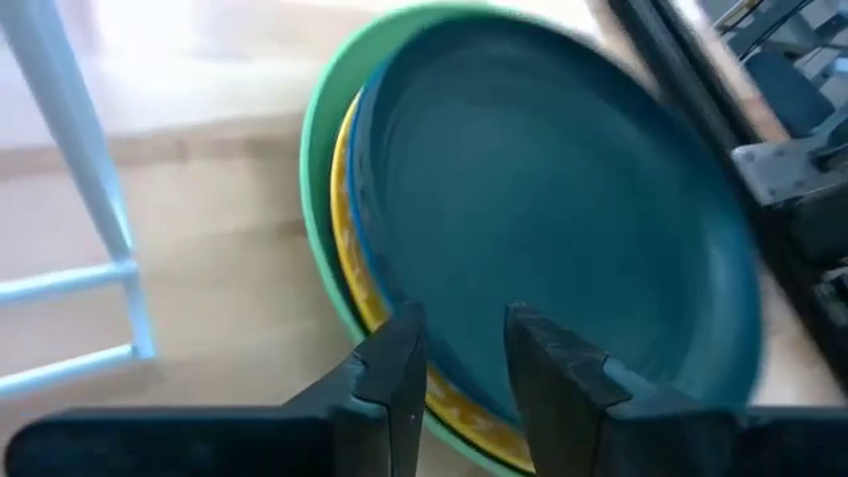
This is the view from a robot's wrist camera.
(1) What planar move lines the claw up with the yellow plate at pixel (343, 228), no forward motion?
A. 0.038 meters to the right / 0.011 meters up
B. 0.038 meters to the left / 0.011 meters up
Solution: B
(2) Is the yellow plate at pixel (343, 228) beyond where the jaws end up after a 0.02 meters advance along their pointing direction?
A. No
B. Yes
Solution: B
